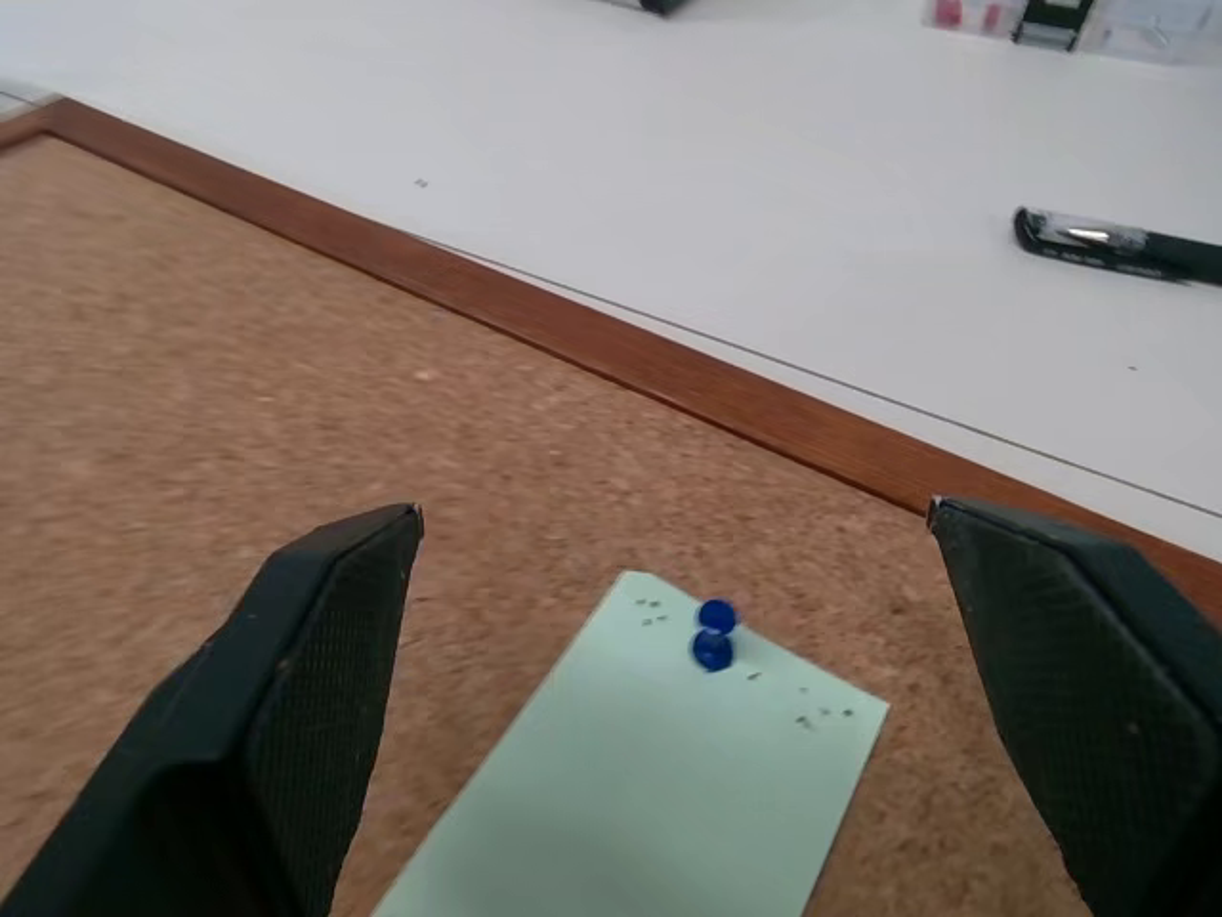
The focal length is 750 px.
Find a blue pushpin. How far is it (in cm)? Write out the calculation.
Position in the image: (711, 644)
Edge pixels: (710, 671), (717, 601)
Size in pixels = sqrt((717 - 710)^2 + (671 - 601)^2) = 70 px
Real size ≈ 1.3 cm
Depth = focal length * real size / size in pixels = 750 * 1.3 / 70 = 13.9 cm
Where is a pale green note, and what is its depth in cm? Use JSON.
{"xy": [655, 788], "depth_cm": 11.5}
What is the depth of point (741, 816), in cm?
11.2
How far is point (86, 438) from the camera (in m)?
0.16
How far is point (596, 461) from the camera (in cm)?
15.7
